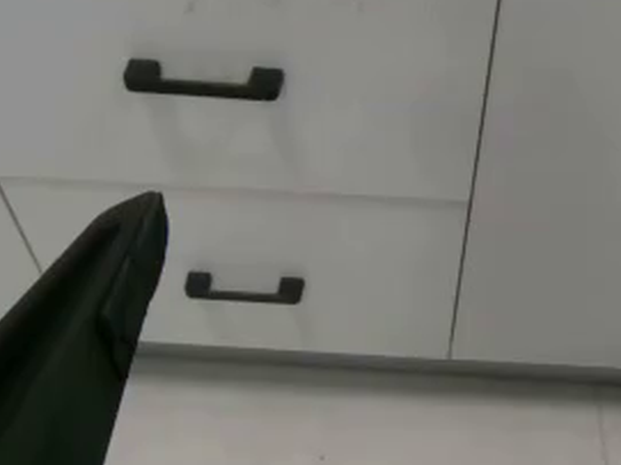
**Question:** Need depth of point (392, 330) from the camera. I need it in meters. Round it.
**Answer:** Roughly 0.69 meters from the viewpoint.

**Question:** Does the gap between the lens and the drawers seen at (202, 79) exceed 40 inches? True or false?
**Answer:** false

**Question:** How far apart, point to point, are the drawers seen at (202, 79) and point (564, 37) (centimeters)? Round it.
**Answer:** Roughly 24 centimeters.

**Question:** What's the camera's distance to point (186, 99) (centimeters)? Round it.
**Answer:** It's about 54 centimeters away.

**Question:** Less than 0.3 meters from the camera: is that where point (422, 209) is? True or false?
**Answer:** false

